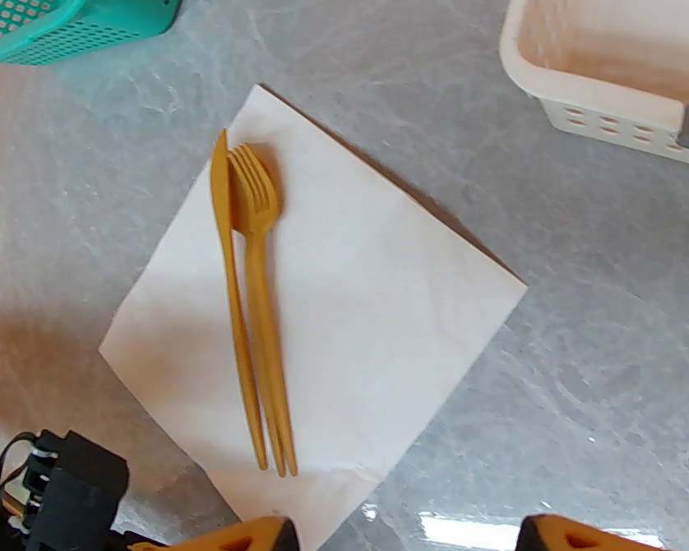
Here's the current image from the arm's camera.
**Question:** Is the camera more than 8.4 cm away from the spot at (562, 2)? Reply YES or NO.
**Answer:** YES

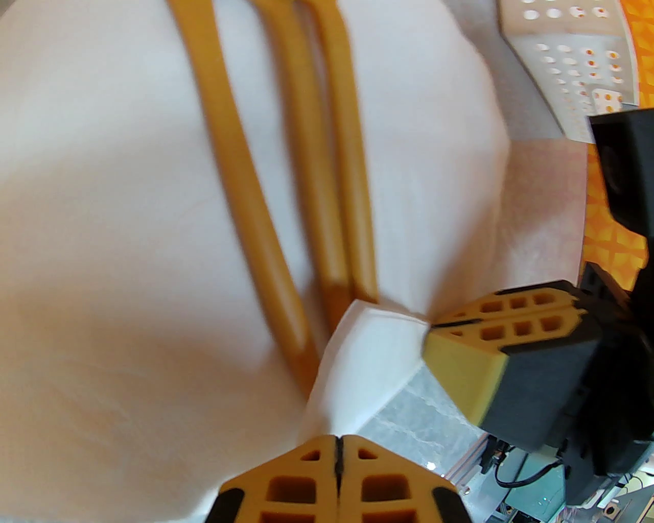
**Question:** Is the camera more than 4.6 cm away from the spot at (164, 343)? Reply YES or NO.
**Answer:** YES

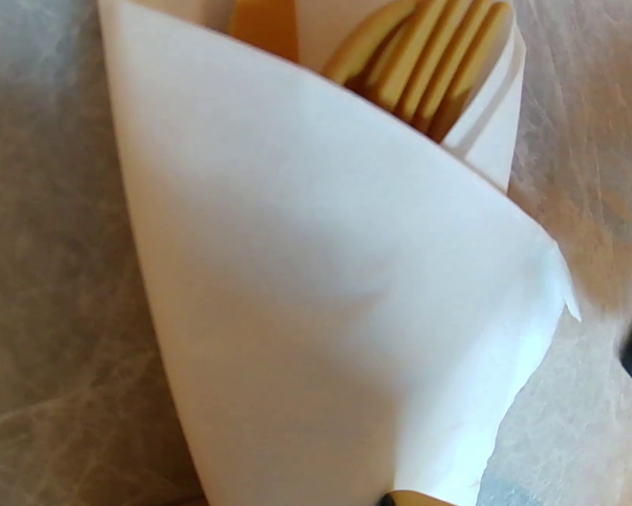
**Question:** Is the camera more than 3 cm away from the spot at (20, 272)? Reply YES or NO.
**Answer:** YES

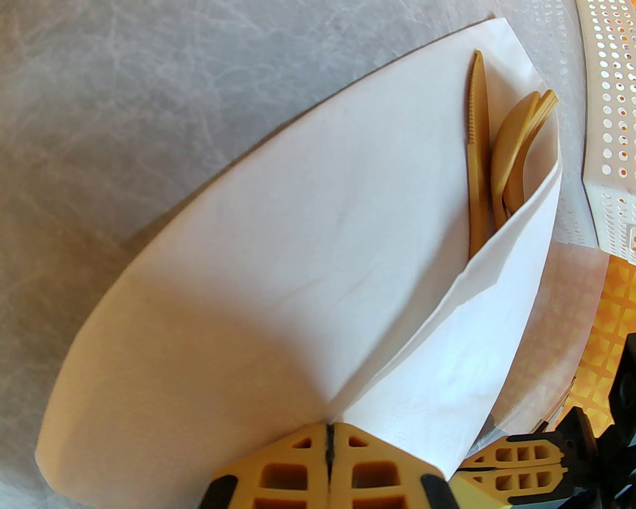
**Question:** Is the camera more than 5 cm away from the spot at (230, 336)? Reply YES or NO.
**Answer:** YES

